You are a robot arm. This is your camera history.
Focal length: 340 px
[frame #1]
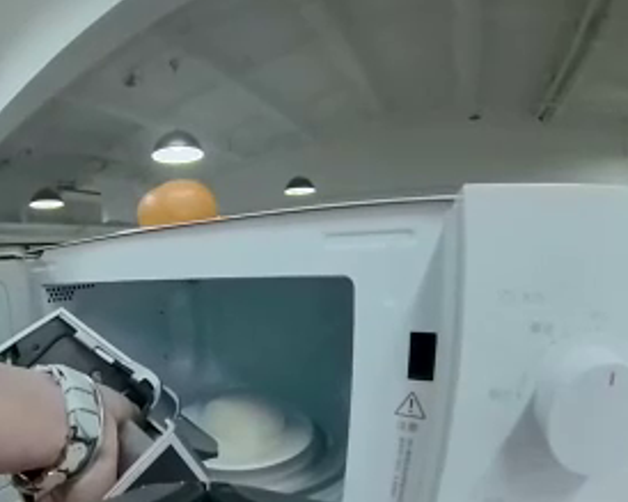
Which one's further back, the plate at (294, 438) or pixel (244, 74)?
pixel (244, 74)
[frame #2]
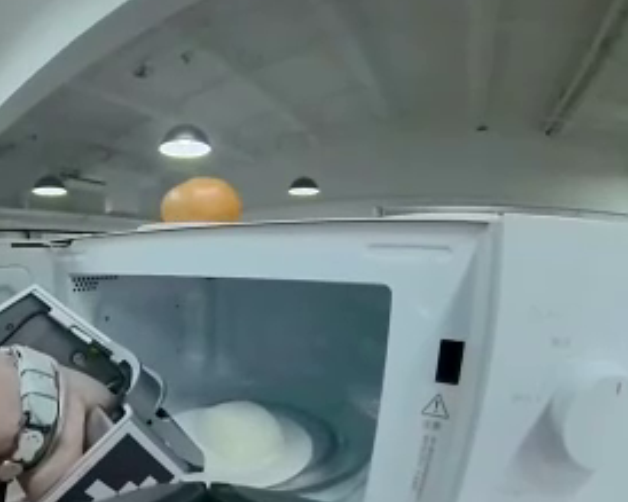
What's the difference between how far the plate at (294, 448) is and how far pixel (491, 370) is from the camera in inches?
approximately 6.4 inches
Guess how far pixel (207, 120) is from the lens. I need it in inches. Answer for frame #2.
approximately 172.6 inches
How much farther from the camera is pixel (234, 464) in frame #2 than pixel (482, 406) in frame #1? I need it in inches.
5.6 inches
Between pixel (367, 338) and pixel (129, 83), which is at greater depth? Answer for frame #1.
pixel (129, 83)
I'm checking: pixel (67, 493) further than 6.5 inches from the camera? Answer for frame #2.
no
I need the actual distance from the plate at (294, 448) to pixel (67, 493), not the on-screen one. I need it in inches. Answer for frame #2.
approximately 9.5 inches
